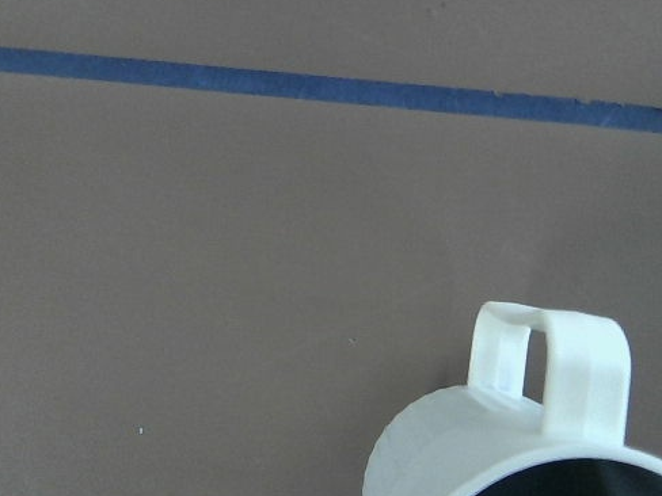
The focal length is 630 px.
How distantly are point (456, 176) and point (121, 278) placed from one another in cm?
13.8

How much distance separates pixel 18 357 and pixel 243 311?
0.306ft

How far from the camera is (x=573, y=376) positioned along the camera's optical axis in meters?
0.18

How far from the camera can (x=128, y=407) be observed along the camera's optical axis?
0.25 meters

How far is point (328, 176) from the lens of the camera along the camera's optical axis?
248 millimetres

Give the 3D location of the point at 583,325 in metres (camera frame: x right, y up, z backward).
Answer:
(0.079, -0.024, -0.196)

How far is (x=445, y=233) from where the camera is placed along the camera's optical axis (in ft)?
0.80

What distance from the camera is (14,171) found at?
0.26 meters

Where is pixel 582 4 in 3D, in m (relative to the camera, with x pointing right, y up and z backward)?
(0.097, 0.094, -0.242)

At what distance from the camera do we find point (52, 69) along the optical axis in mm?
254

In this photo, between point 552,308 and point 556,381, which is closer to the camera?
point 556,381

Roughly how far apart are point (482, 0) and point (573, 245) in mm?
101

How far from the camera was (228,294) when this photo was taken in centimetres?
25.0

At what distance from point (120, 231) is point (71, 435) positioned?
0.09 meters

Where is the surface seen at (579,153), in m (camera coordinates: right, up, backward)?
(0.096, 0.036, -0.242)

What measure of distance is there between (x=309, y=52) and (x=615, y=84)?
0.388 ft

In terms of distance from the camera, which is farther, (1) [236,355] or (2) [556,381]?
(1) [236,355]

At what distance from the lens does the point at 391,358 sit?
9.70 inches

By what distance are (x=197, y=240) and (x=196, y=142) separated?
39 mm

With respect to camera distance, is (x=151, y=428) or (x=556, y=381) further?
(x=151, y=428)

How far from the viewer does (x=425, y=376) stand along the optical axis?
246 mm
